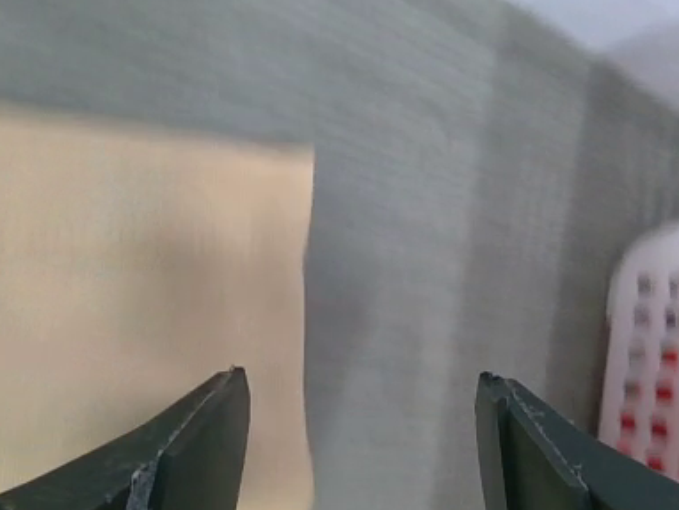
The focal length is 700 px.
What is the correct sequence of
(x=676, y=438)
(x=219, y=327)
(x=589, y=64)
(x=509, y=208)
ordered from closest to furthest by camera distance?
(x=219, y=327) < (x=676, y=438) < (x=509, y=208) < (x=589, y=64)

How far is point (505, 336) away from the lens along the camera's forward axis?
0.679 ft

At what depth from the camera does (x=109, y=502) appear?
0.257 ft

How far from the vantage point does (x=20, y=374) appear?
139 mm

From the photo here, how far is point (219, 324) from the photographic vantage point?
0.528 feet

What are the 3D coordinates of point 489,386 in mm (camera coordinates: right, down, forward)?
(32, 28, 143)

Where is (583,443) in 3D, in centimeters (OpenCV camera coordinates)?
(3.6, 2.8, 9.9)

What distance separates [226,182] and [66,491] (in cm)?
9.2

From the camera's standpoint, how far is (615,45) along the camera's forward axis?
0.731 feet

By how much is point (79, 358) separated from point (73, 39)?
65 mm

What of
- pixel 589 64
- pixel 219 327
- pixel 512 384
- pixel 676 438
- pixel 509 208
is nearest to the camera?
pixel 512 384

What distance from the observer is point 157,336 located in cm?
15.3

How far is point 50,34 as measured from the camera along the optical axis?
0.145 m

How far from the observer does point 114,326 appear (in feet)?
0.488

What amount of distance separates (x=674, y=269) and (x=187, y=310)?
0.140 m

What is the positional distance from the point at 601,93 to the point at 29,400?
7.66 inches

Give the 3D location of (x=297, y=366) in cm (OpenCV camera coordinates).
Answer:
(-1.0, 2.8, 17.1)

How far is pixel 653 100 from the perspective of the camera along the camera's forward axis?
0.810 feet

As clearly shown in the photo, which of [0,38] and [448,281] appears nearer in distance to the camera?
[0,38]

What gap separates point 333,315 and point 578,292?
0.093 meters

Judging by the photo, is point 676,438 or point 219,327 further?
point 676,438

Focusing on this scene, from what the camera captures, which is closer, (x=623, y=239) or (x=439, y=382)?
(x=439, y=382)

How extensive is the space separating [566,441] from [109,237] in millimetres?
100
